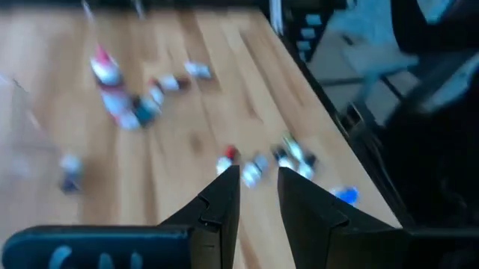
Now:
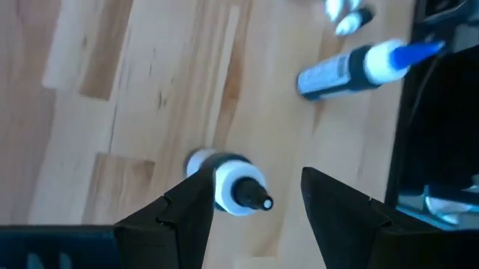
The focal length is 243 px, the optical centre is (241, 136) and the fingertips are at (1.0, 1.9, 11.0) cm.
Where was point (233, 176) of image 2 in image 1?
out of view
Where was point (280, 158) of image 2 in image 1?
out of view
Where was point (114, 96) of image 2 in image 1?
out of view
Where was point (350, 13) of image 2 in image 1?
[300, 163]
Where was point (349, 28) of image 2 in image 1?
[306, 173]
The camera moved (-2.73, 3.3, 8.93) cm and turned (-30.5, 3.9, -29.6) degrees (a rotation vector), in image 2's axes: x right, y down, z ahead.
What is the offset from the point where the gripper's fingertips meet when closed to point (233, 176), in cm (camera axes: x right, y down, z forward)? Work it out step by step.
Match in image 1: out of view, so can't triangulate
Depth ≈ 12.7 cm
Right of the camera = (x − centre x) × depth / focal length = (233 − 241) × 12.7 / 243 = -0.4 cm
Down from the camera = (y − centre y) × depth / focal length = (176 − 136) × 12.7 / 243 = 2.1 cm
From the fingertips = (right, down, depth) − fingertips = (-0.4, 2.1, 12.7) − (1.0, 1.9, 11.0) = (-1.4, 0.2, 1.7) cm
If I closed now, would that point be between the fingertips? no
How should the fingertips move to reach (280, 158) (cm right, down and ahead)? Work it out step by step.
Match in image 1: out of view, so can't triangulate
Depth ≈ 24.4 cm
Right of the camera = (x − centre x) × depth / focal length = (280 − 241) × 24.4 / 243 = 3.9 cm
Down from the camera = (y − centre y) × depth / focal length = (158 − 136) × 24.4 / 243 = 2.2 cm
From the fingertips = (right, down, depth) − fingertips = (3.9, 2.2, 24.4) − (1.0, 1.9, 11.0) = (2.9, 0.3, 13.4) cm
If I closed now, would that point be between the fingertips? no
